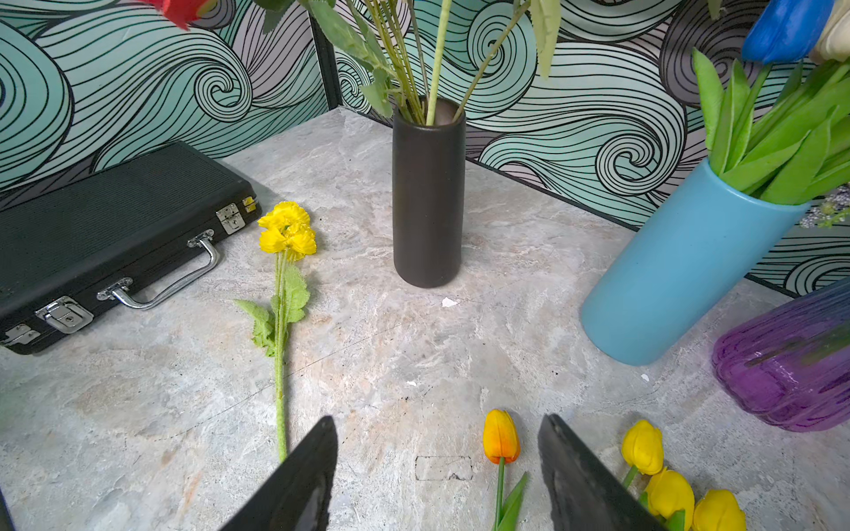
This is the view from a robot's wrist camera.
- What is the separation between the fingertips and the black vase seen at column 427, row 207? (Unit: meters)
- Estimated at 0.264 m.
